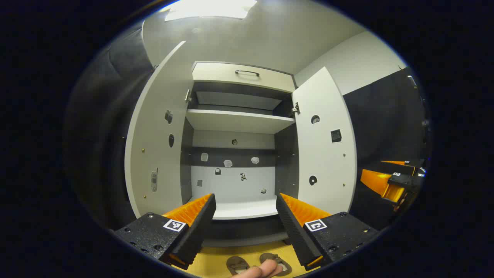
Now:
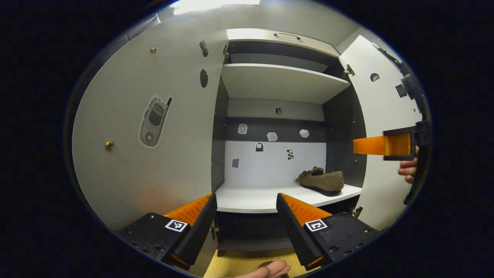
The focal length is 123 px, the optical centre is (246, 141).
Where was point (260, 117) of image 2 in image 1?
[218, 147]
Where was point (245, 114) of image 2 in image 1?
[206, 144]
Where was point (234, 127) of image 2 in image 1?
[198, 156]
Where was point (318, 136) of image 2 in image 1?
[268, 162]
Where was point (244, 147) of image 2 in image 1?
[206, 171]
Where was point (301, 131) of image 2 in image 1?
[252, 158]
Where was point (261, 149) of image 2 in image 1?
[219, 172]
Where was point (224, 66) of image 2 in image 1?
[188, 112]
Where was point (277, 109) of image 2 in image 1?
[233, 140]
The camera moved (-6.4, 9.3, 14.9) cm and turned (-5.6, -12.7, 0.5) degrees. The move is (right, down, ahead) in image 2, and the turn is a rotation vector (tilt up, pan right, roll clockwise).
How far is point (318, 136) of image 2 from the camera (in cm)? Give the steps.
Same point in image 1: (268, 162)
Lens distortion: too large to triangulate
Depth ≈ 51.9 cm
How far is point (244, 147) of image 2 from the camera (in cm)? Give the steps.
Same point in image 1: (206, 171)
Lens distortion: too large to triangulate
Depth ≈ 53.5 cm
